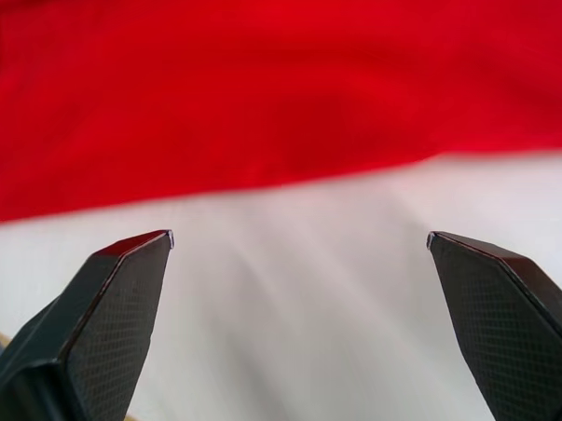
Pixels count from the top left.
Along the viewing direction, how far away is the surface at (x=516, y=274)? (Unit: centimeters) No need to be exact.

7 centimeters

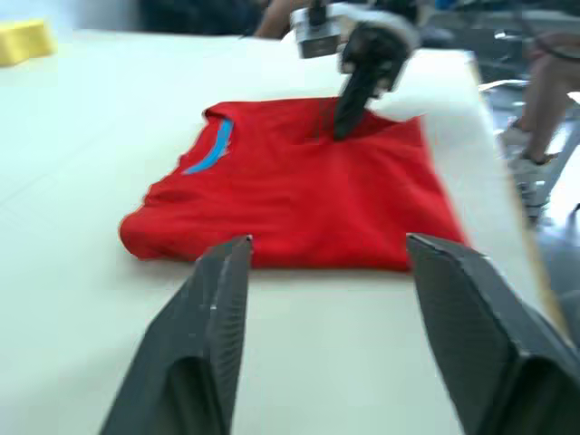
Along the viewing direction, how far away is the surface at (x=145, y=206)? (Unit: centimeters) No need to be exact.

26 centimeters

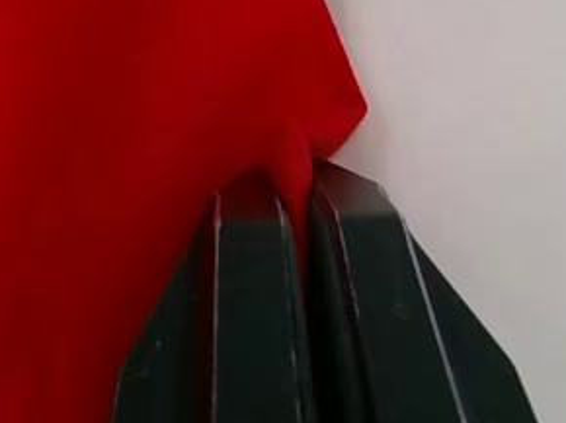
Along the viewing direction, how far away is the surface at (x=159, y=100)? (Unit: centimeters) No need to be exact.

10 centimeters

